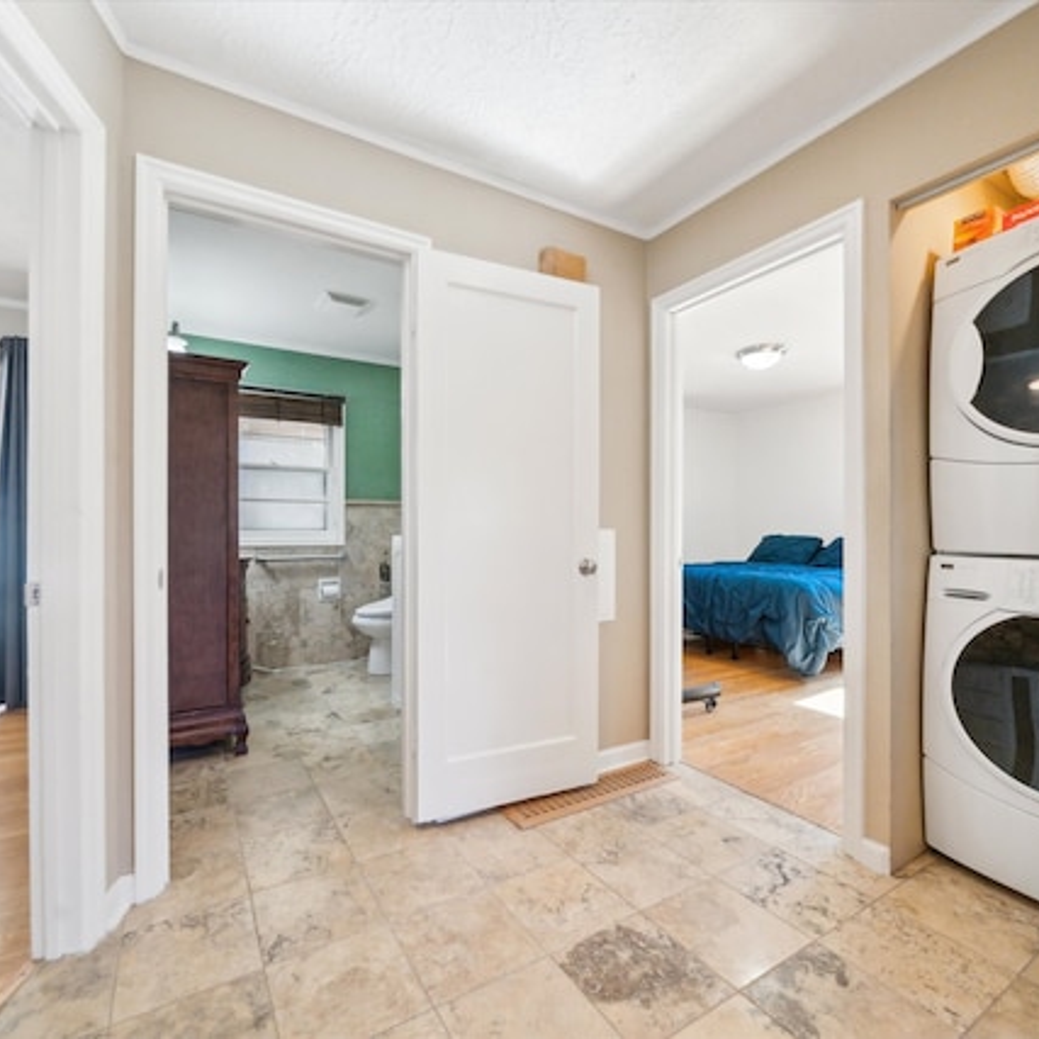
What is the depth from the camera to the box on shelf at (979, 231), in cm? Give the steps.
Edge pixels: (952, 237), (1001, 217)
Actual span across the line of sight: about 16.3 cm
Span in pixels = sqrt((1001 - 952)^2 + (237 - 217)^2) = 53 px
Focal length: about 540 px
Distance from the camera = focal length * actual span / span in pixels = 540 * 16.3 / 53 = 166.1 cm
